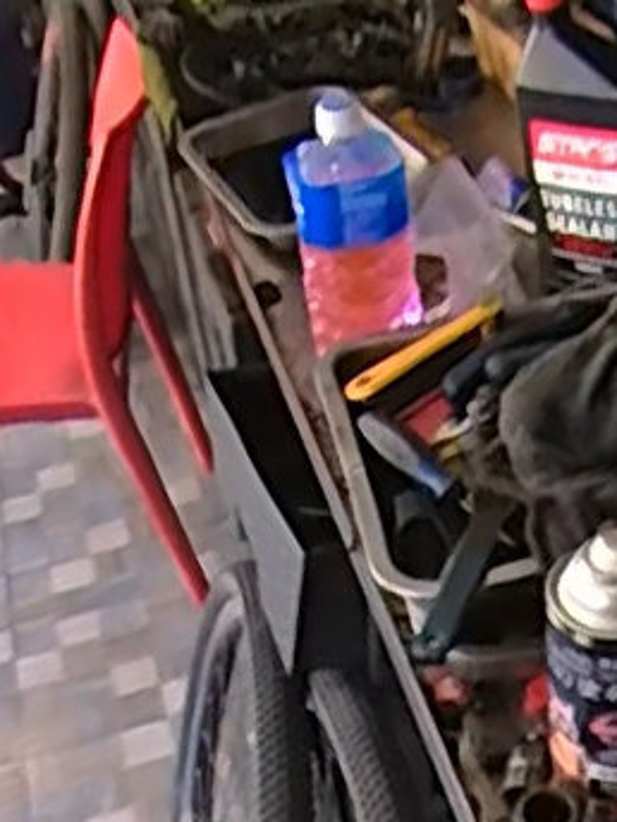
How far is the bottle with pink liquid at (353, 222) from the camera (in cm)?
100.7
